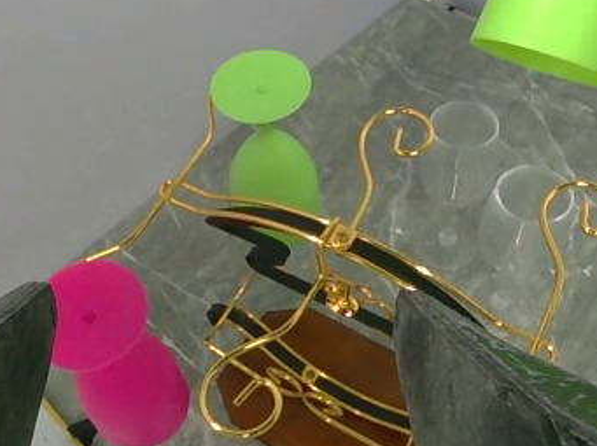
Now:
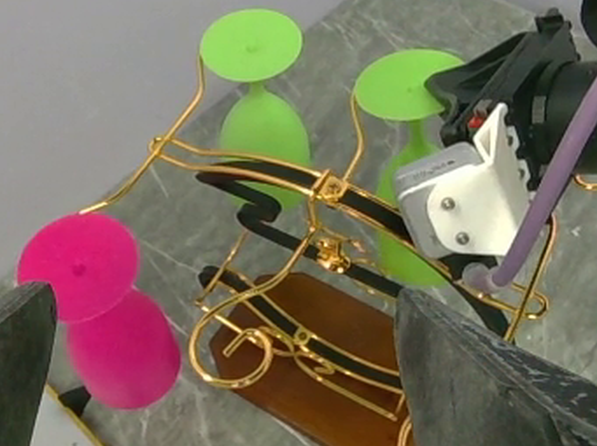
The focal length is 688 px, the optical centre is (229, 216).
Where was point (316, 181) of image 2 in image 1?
[324, 229]
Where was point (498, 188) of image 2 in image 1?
moved
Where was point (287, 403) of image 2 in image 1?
[295, 442]
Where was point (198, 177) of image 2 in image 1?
[208, 221]
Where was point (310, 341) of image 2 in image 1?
[318, 380]
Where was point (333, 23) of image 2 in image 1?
[347, 56]
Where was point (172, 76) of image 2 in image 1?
[186, 108]
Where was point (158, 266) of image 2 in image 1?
[169, 298]
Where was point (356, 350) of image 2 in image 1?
[364, 389]
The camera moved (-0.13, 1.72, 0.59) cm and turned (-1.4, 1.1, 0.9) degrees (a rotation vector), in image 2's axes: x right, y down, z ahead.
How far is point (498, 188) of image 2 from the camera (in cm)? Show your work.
In image 1: it moved, so can't triangulate
Estimated depth ≈ 30.4 cm
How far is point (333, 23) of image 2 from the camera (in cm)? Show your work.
In image 1: (347, 56)
Lens distortion: small
With the camera's turn undone = (347, 56) rotated by (1.4, -1.1, -0.9) degrees = (331, 37)
Disparity in y = 37 - 23 = 14 px
Pixels from centre = 37 - 216 = -179 px
Depth = (focal length · move down - pixels from centre · move ahead) / disparity = (688 · 1.72 - (-179) · 0.59) / 14 = (1183.36 - (-105.61)) / 14 = 1288.97 / 14 = 92.1 cm
